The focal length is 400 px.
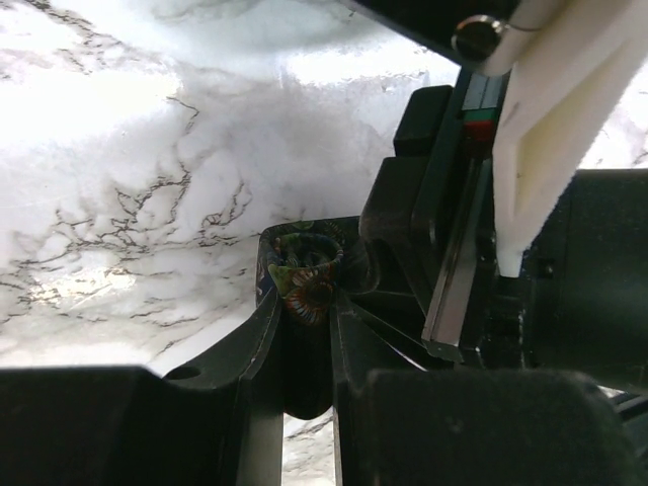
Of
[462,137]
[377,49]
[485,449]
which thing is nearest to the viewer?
[485,449]

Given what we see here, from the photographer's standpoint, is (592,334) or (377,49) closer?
(592,334)

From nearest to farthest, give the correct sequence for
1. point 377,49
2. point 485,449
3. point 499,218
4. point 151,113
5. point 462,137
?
point 485,449 < point 499,218 < point 462,137 < point 151,113 < point 377,49

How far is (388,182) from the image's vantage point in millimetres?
87

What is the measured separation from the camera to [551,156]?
0.197 feet

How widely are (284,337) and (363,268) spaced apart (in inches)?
2.23

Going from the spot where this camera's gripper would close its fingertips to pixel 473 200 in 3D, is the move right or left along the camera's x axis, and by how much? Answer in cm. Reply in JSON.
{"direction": "right", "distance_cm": 3.7}

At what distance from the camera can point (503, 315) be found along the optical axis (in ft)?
0.239

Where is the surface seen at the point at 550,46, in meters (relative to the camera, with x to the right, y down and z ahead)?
(0.030, -0.027, 0.053)

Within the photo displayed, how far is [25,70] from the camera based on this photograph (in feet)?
0.476

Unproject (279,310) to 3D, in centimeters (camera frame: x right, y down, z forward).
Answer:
(-1.4, 1.8, 11.7)

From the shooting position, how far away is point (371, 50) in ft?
0.601

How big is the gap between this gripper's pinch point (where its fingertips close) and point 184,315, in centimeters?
7.6

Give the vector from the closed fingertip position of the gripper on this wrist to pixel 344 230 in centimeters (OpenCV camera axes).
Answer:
(1.4, -2.6, 1.5)

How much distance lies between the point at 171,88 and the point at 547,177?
5.92 inches

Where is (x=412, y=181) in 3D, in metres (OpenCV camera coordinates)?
(0.018, -0.014, 0.085)

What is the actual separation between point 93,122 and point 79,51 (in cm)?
2.6

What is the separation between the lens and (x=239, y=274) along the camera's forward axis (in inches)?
7.62

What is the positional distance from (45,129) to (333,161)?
0.120 metres

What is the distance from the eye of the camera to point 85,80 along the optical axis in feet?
0.497

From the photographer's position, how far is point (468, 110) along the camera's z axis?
90 mm

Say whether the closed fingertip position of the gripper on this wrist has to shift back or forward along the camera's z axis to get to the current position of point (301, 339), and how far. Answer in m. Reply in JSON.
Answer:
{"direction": "back", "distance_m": 0.055}

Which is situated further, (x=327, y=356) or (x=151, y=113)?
(x=151, y=113)

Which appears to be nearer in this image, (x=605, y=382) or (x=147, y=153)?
(x=605, y=382)

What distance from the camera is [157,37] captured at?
155 mm

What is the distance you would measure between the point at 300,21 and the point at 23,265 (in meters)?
0.155

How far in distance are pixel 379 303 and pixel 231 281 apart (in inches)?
3.18
